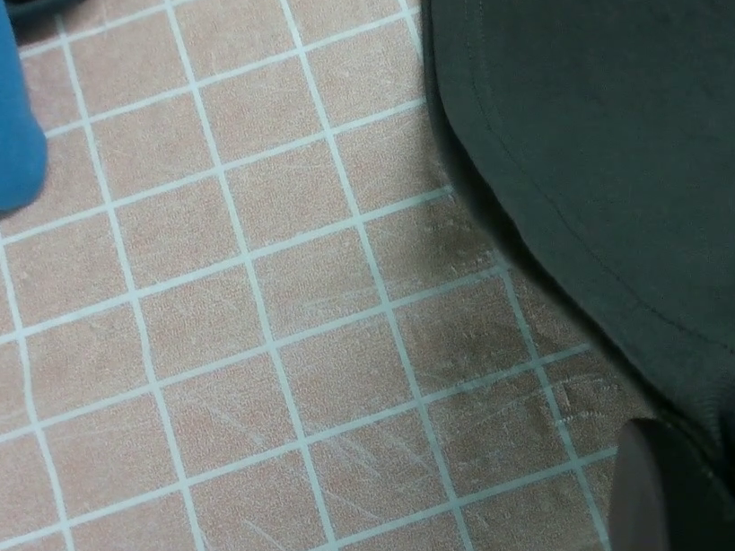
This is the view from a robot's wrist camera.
From the viewpoint of this photo, the spot at pixel (105,153) is 342 millimetres away.
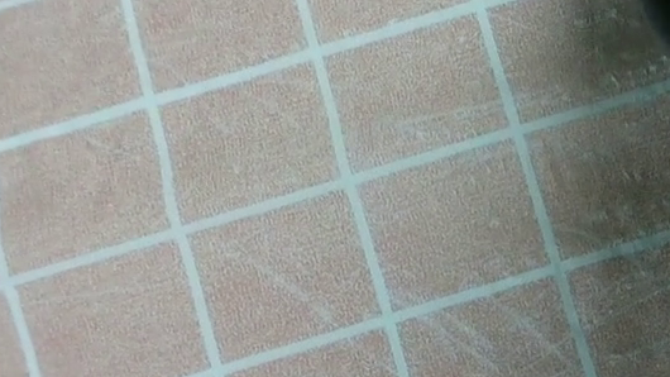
From the viewpoint of this photo, the spot at pixel (368,68) is 319 millimetres away.
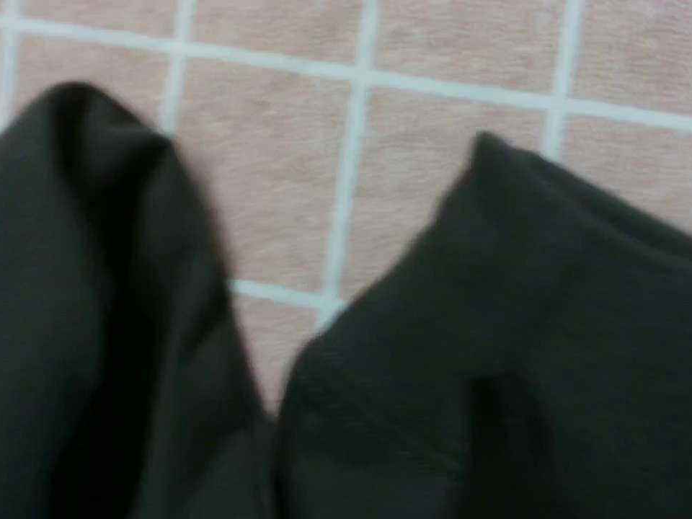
From the viewpoint of this photo, the spot at pixel (370,324) is 127 millimetres away.
